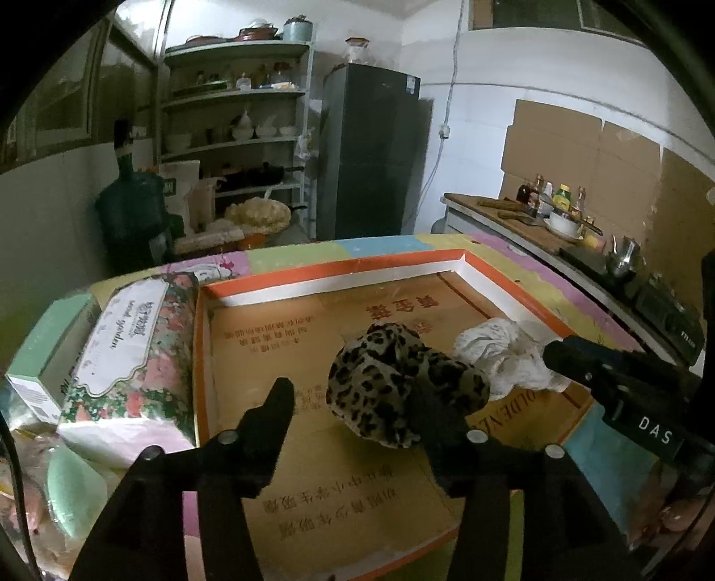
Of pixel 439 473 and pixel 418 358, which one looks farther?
pixel 418 358

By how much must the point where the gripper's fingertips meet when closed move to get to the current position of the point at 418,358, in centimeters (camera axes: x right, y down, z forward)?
(3.2, -1.1, 0.4)

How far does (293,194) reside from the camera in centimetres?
187.0

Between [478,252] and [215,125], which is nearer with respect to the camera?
[478,252]

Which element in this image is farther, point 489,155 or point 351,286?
point 489,155

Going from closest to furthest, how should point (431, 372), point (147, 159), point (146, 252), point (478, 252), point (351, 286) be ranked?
point (431, 372)
point (351, 286)
point (478, 252)
point (146, 252)
point (147, 159)

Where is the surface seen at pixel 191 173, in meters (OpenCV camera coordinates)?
(-0.711, -0.599, 0.923)

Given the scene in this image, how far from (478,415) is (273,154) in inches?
83.75

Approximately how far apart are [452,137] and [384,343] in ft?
6.52

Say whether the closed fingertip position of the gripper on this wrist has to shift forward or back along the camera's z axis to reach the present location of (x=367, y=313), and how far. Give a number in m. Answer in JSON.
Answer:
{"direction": "forward", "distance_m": 0.115}

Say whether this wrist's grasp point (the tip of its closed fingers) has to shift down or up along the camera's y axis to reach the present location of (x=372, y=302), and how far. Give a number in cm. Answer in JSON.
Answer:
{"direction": "up", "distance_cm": 4.3}

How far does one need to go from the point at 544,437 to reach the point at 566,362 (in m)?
0.06

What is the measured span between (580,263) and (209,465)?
3.114ft

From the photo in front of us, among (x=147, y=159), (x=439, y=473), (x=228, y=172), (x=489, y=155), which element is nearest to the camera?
(x=439, y=473)

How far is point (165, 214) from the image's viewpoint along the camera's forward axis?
719mm

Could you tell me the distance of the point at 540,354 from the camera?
159 millimetres

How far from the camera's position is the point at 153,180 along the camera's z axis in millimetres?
618

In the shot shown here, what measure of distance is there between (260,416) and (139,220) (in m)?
0.91

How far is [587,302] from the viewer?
317 mm

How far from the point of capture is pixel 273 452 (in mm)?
72

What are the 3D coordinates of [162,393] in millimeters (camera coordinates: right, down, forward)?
(-90, 39, 102)

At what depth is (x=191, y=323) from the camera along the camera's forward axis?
6.40 inches

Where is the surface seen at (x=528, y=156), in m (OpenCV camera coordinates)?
(0.941, -0.842, 1.086)

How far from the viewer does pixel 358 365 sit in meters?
0.13

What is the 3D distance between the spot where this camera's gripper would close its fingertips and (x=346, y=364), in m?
0.01

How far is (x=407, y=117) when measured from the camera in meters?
1.54

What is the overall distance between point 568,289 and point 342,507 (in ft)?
1.43
